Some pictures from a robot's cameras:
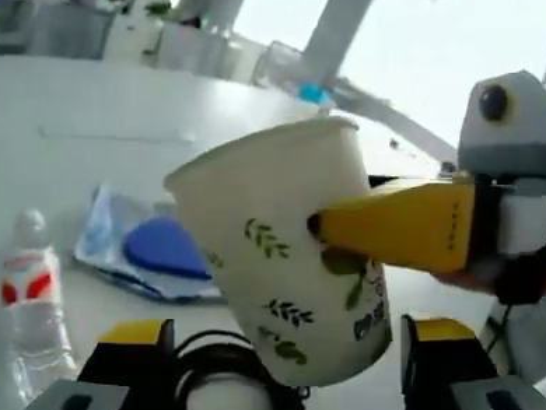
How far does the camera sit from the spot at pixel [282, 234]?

Looks like 7.9 cm.

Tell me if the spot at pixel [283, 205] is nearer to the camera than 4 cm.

no

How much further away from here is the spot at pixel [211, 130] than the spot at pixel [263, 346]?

Looks like 53.6 cm.

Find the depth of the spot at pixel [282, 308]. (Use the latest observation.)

Depth: 8.3 cm.

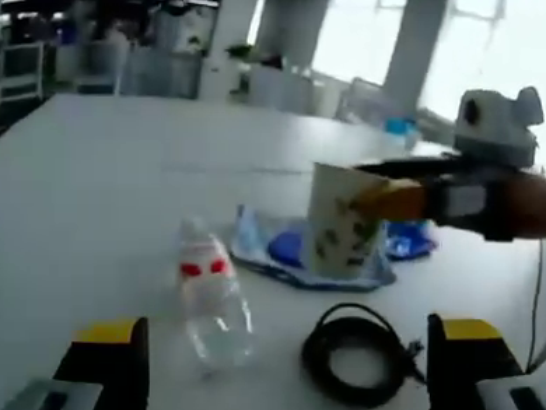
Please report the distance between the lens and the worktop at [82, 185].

Its depth is about 40.7 cm.

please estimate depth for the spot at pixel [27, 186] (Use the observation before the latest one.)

27.3 cm, roughly.

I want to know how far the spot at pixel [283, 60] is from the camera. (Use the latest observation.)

That's 347.8 cm.

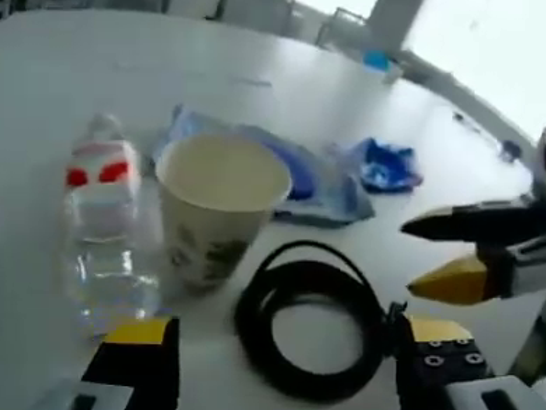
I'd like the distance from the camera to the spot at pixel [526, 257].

Looks like 13.1 cm.

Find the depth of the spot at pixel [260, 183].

17.8 cm, roughly.

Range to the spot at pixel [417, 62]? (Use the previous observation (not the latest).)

About 252.0 cm from the camera.

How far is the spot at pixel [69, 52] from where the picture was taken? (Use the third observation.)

I'd say 39.1 cm.

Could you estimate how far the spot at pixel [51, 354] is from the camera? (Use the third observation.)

Around 11.4 cm.

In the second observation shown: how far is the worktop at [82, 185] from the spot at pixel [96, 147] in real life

Around 16.4 cm.

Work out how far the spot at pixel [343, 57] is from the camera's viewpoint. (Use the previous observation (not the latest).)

It's 362.5 cm away.

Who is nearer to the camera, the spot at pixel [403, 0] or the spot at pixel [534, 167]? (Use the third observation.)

Looks like the spot at pixel [534, 167].

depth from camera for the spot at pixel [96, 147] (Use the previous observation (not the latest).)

The depth is 53.3 cm.

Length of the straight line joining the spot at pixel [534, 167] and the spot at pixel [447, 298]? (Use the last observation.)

approx 222.7 cm

